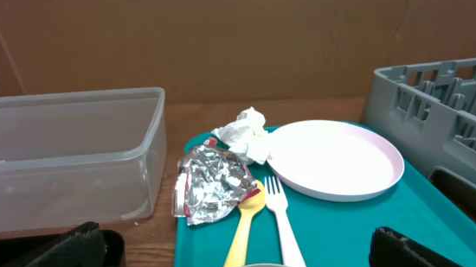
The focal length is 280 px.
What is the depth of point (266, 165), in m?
0.390
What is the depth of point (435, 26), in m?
0.552
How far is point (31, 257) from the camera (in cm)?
6.6
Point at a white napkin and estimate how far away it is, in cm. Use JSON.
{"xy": [243, 134], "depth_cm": 37.9}
